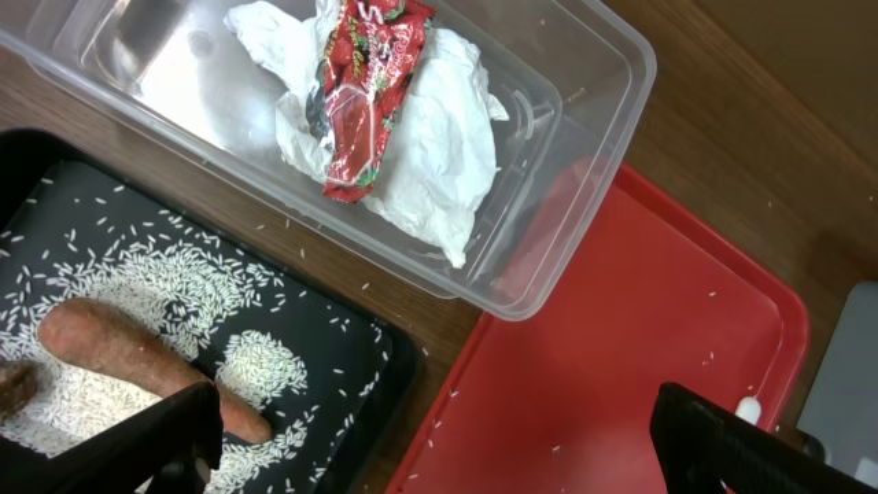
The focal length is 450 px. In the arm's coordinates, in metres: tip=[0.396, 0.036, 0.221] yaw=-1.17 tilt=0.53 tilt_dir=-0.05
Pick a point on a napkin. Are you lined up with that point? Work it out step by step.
Napkin: pixel (439, 153)
Where the gripper would land: (357, 300)
Gap right in the picture ≈ 0.051 m
Gap up in the picture ≈ 0.101 m
Picture right, in the arm's axes = (cos(yaw), sin(yaw)) = (cos(-1.17), sin(-1.17)) = (0.390, -0.921)
Picture up, in the arm's axes = (-sin(yaw), cos(yaw)) = (0.921, 0.390)
Move = gap right × picture right + gap up × picture up = 0.051 × (0.390, -0.921) + 0.101 × (0.921, 0.390) = (0.113, -0.008) m
New position = tip + move = (0.396, 0.036) + (0.113, -0.008) = (0.509, 0.028) m
Distance to move = √(0.113² + (-0.008)²) = 0.113 m
Lined up (within 0.02 m)? 0.113 ≥ 0.02, so no
